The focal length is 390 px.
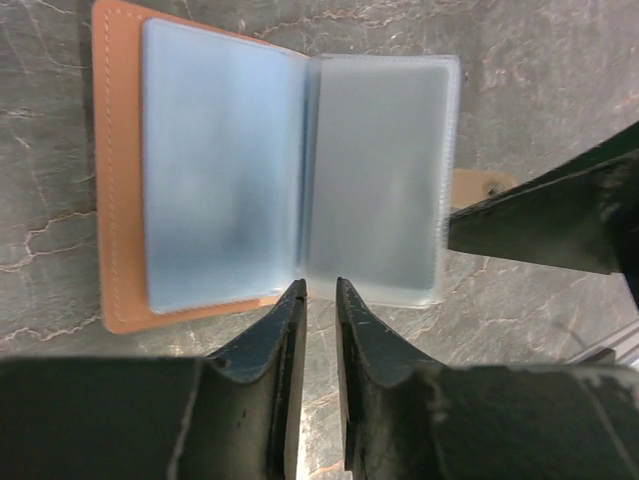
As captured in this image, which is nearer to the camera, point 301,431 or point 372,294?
point 372,294

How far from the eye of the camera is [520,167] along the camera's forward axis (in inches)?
11.51

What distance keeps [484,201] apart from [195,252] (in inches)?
4.30

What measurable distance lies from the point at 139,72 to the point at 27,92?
3.1cm

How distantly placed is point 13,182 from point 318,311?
0.128m

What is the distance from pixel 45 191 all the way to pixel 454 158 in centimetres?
20.8

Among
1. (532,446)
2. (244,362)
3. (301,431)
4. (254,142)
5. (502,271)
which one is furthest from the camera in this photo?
(502,271)

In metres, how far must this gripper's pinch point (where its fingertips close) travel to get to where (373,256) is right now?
0.027

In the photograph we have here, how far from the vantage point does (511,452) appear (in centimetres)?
2.9

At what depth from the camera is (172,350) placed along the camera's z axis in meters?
0.150

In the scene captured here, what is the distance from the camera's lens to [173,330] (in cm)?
14.9

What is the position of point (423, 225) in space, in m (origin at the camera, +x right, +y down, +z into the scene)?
(0.039, -0.006, 0.156)

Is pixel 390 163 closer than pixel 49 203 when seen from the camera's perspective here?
No

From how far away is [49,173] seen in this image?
0.387 ft

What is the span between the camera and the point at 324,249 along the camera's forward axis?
0.162 metres

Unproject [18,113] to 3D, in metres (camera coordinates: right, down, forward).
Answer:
(-0.088, -0.037, 0.112)

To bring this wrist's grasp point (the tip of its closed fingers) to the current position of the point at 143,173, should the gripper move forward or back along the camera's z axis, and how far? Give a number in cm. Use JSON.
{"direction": "back", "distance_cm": 1.9}

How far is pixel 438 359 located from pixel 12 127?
251mm

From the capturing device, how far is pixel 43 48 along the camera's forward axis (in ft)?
0.370

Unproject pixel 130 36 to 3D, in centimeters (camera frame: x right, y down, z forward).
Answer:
(-6.1, -6.3, 12.0)

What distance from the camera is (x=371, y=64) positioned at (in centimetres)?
14.8

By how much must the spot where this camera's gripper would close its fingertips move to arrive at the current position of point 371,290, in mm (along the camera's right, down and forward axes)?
(21, 1, 13)

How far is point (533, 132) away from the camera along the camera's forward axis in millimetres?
296

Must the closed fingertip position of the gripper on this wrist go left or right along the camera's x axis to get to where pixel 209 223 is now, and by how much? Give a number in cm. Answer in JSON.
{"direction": "left", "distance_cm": 4.1}

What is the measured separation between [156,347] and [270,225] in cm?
6.3

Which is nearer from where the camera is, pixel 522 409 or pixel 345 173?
pixel 522 409

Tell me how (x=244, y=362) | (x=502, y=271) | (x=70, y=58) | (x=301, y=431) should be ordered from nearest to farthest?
1. (x=244, y=362)
2. (x=70, y=58)
3. (x=301, y=431)
4. (x=502, y=271)
